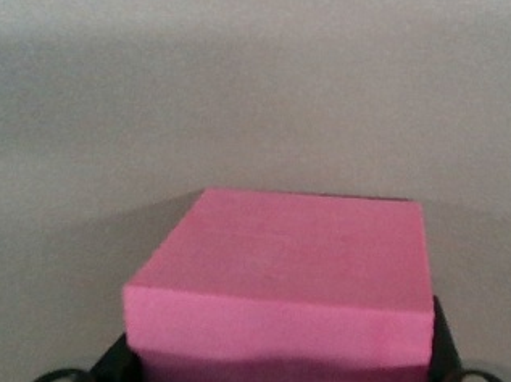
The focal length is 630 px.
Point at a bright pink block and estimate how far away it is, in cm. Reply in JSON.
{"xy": [281, 310], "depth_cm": 11.5}
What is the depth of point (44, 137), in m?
0.170
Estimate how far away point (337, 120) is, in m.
0.169
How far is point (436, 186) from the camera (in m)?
0.173
